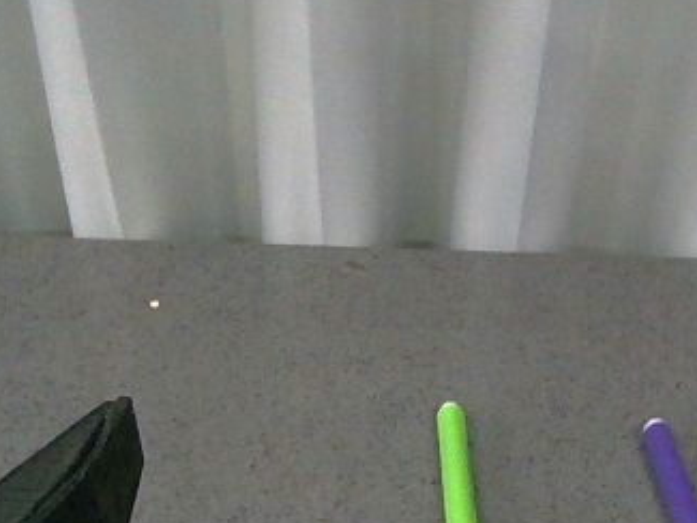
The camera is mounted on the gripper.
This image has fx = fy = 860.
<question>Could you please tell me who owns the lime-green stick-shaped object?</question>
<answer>I'm sorry, but the photo doesn't show who owns it.</answer>
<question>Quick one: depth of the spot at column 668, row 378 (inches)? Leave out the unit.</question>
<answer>20.6</answer>
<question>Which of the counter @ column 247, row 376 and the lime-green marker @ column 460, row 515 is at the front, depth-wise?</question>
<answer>lime-green marker</answer>
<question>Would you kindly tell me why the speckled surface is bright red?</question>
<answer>It's actually grey, not red.</answer>
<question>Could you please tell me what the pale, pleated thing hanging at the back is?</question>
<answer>It looks like a curtain.</answer>
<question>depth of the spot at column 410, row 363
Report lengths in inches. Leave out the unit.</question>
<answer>21.1</answer>
